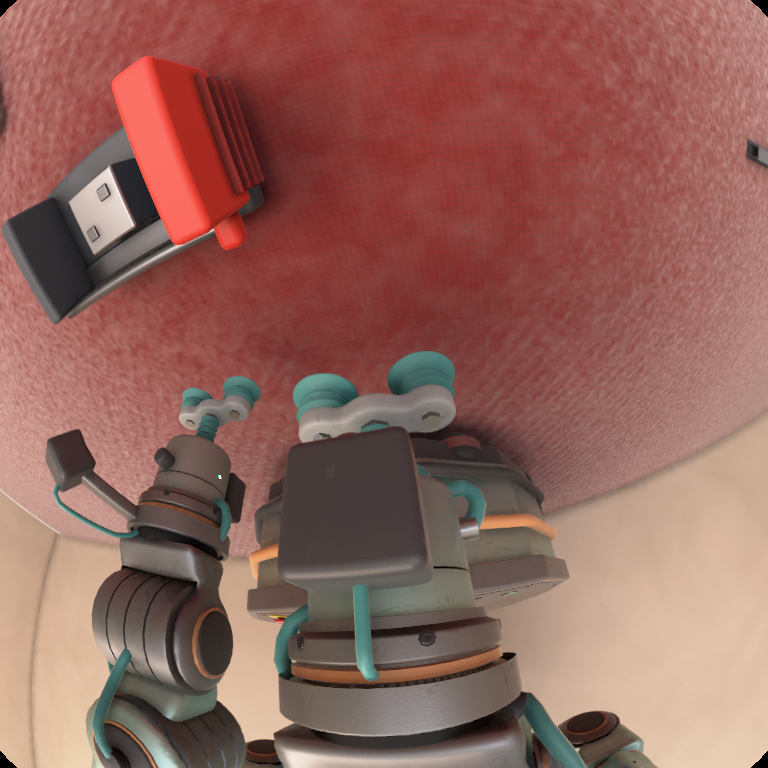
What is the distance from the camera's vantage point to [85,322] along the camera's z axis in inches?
11.31

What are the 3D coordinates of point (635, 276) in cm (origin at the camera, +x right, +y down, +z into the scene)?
(32.7, -14.0, 30.9)

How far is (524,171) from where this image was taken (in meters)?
0.232

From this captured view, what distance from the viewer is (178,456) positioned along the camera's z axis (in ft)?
0.572

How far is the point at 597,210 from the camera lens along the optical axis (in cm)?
25.4

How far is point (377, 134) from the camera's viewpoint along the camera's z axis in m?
0.209

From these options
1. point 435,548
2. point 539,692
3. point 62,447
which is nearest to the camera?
point 435,548

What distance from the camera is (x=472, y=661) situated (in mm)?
52

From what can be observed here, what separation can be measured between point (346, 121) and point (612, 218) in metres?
0.293

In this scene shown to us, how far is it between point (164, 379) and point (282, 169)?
12.41 inches

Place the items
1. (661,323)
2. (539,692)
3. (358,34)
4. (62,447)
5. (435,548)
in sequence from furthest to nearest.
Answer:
(539,692)
(661,323)
(358,34)
(62,447)
(435,548)

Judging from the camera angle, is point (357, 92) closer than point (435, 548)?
No

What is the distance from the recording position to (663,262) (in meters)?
0.292

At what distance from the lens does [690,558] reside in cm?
56.3

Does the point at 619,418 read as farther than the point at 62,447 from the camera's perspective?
Yes

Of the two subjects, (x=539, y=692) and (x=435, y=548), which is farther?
(x=539, y=692)

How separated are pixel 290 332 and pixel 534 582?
41.0 cm

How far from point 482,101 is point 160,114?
9.58 inches

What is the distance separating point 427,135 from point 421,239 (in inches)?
3.95

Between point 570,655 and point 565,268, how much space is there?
36.51 inches

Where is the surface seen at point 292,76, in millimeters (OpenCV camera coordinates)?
(-73, -246, 164)

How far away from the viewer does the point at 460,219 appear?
26.8cm

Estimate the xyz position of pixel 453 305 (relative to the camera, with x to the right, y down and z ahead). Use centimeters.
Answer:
(7.5, -8.5, 33.5)
